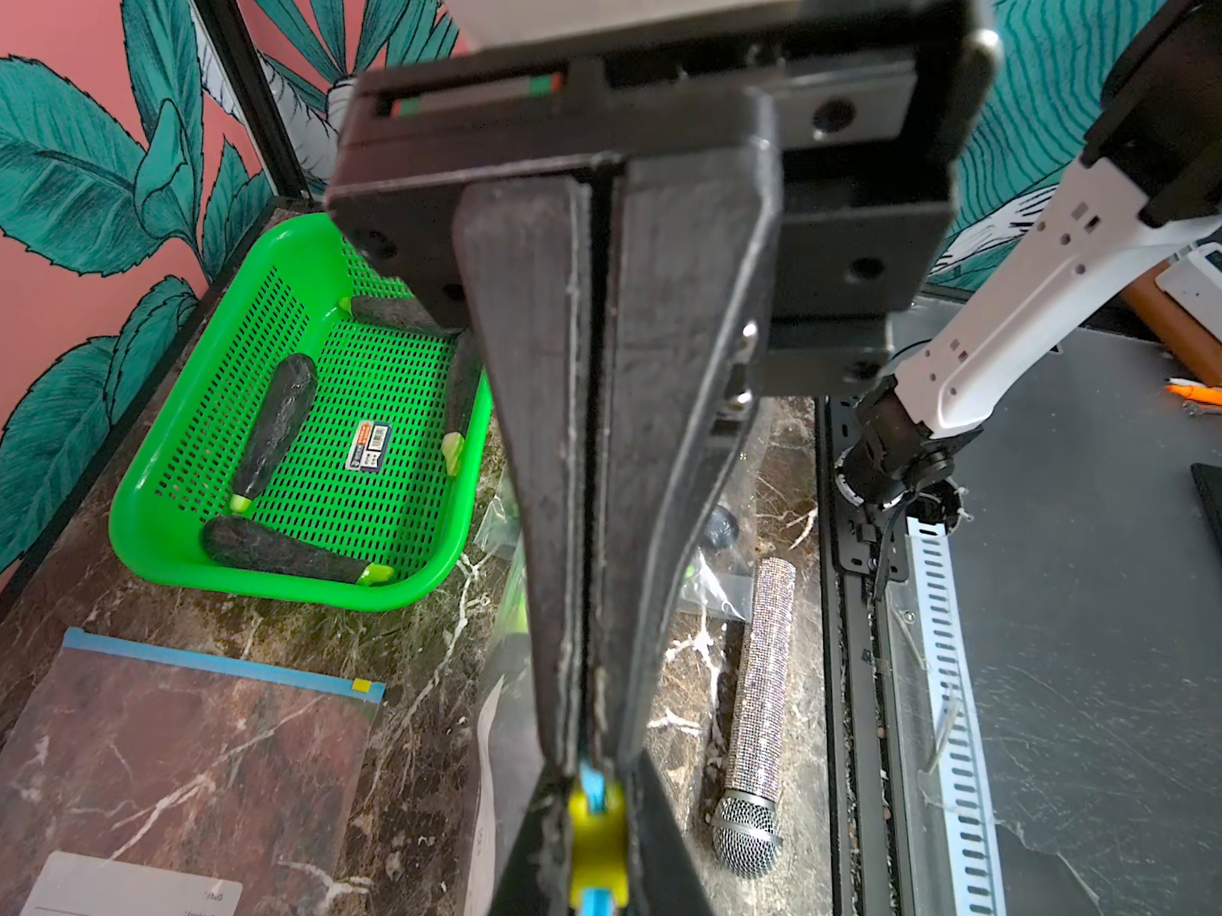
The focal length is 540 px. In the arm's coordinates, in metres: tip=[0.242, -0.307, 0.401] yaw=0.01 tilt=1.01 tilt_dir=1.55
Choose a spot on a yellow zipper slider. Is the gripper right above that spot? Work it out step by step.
Yellow zipper slider: at (596, 843)
Where the gripper would land: (597, 773)
Error right in the picture: about 0.000 m
Error up in the picture: about -0.009 m
Picture right, in the arm's axes = (cos(yaw), sin(yaw)) = (cos(0.01), sin(0.01)) = (1.000, 0.010)
Picture up, in the arm's axes = (-sin(yaw), cos(yaw)) = (-0.010, 1.000)
Move = error right * picture right + error up * picture up = 0.000 * (1.000, 0.010) + (-0.009) * (-0.010, 1.000) = (0.000, -0.009) m
Target = tip + move = (0.242, -0.307) + (0.000, -0.009) = (0.242, -0.316) m
Distance to move = sqrt(0.000^2 + (-0.009)^2) = 0.009 m
Lined up (within 0.02 m)? 0.009 < 0.02, so yes
